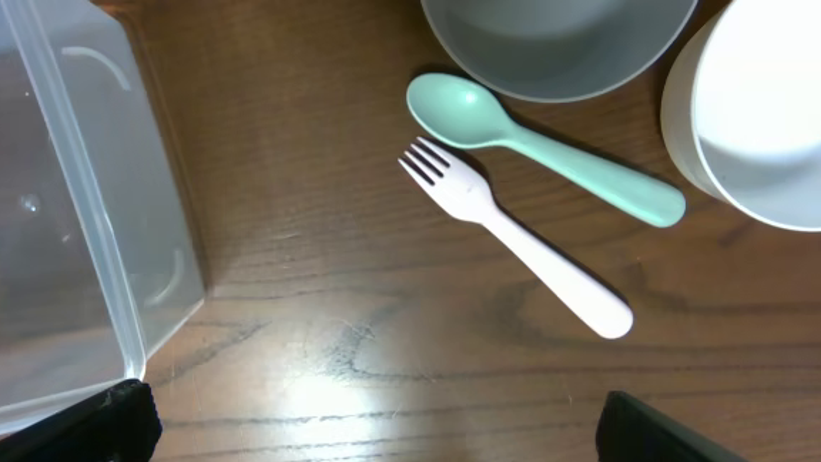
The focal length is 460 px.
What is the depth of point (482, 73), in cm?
22.2
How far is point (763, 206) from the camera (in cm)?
22.5
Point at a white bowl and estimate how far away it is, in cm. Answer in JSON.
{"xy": [747, 93], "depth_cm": 23.7}
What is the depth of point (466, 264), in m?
0.26
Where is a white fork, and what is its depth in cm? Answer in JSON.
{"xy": [455, 186], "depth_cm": 24.6}
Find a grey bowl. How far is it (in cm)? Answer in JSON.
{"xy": [553, 50], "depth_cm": 23.6}
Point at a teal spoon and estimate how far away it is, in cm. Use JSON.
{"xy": [455, 107], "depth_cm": 23.6}
